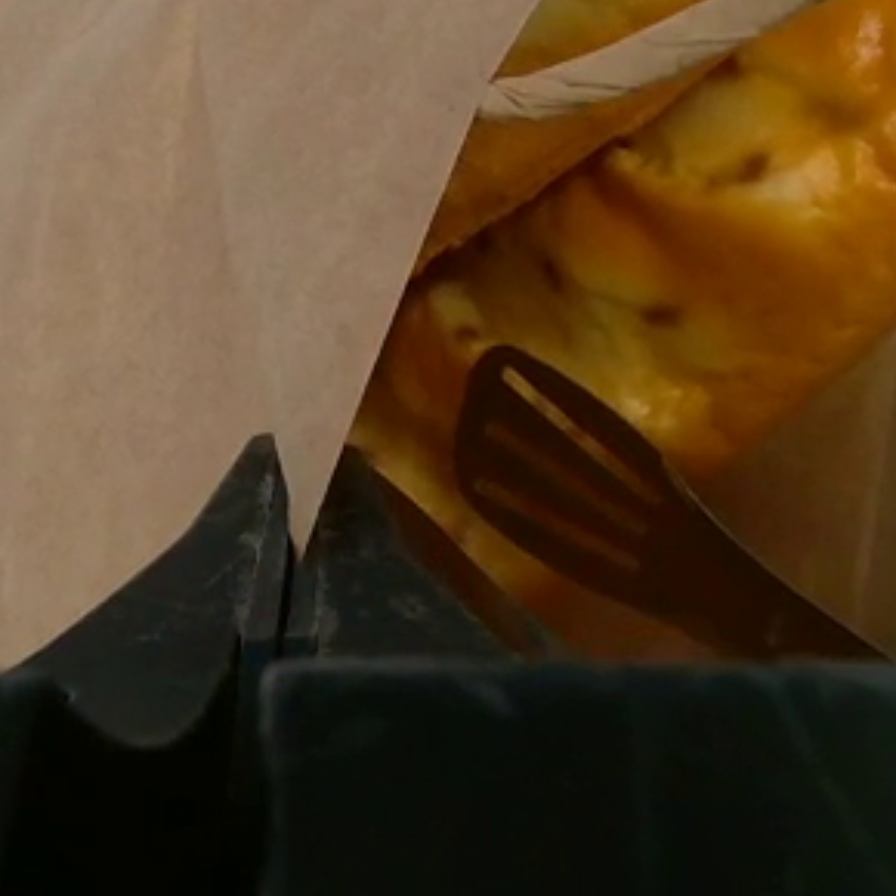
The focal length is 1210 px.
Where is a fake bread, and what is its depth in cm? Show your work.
Location: (746, 242)
Edges: (650, 121), (867, 345)
Span in the image = sqrt((867 - 650)^2 + (345 - 121)^2) = 312 px
Actual span ≈ 6.2 cm
Depth = focal length * actual span / span in the image = 1210 * 6.2 / 312 = 24.0 cm
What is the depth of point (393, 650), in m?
0.083
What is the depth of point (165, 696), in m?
0.072
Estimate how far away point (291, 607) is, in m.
0.093
